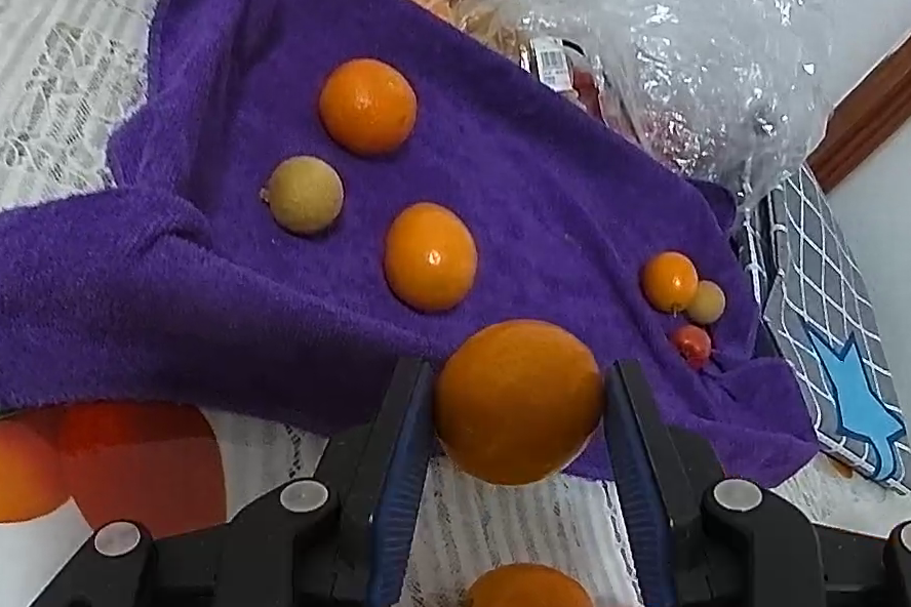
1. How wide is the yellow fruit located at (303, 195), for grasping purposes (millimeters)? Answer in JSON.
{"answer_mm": 25}
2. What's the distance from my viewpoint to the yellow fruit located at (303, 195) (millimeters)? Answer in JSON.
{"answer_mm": 189}
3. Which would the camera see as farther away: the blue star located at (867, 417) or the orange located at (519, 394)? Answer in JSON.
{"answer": "blue star"}
